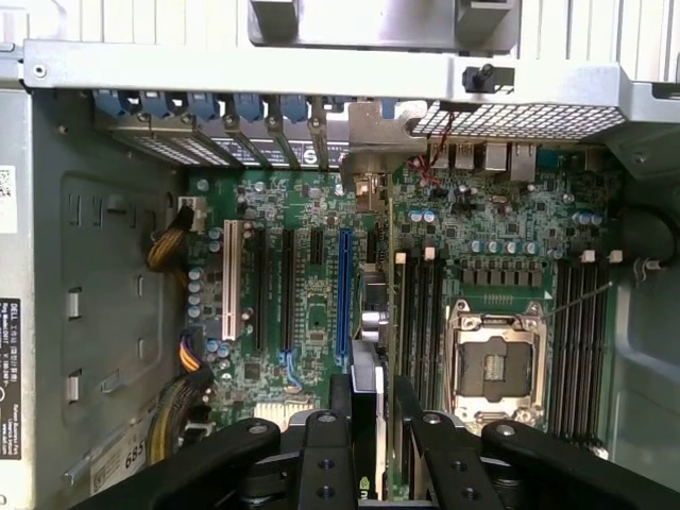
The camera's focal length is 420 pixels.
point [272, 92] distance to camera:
16 centimeters.
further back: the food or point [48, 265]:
Food not visible.
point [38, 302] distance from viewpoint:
17 centimeters.
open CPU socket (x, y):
[494, 367]
